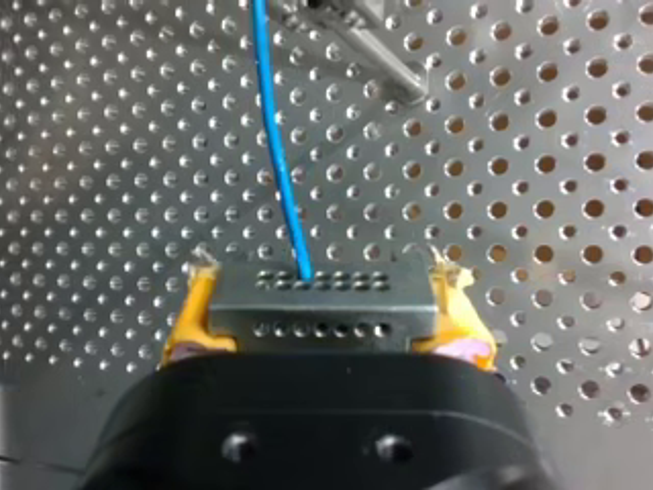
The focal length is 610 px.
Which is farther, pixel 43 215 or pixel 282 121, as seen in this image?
pixel 43 215

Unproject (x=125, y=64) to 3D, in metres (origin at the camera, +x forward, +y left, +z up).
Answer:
(0.354, 0.116, 0.104)

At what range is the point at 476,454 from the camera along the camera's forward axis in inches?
2.81

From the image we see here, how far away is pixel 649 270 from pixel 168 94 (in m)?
0.260

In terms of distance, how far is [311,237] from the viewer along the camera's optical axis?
319 mm

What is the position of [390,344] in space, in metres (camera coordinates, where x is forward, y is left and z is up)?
(0.113, -0.012, -0.018)

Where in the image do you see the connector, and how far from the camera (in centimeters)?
[323, 311], 11.1 centimeters

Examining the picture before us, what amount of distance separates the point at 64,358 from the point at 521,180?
11.53 inches

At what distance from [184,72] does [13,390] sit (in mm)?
239

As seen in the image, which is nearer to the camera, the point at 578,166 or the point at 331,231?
the point at 578,166

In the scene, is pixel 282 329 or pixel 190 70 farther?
pixel 190 70

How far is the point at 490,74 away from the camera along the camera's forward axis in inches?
11.14

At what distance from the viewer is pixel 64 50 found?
37.0cm

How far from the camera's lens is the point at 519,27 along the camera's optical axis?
0.911 feet

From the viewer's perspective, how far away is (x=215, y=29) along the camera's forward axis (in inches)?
13.09

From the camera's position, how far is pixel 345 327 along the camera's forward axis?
112 millimetres

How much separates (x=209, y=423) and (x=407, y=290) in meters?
0.051

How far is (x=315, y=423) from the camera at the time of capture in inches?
2.97
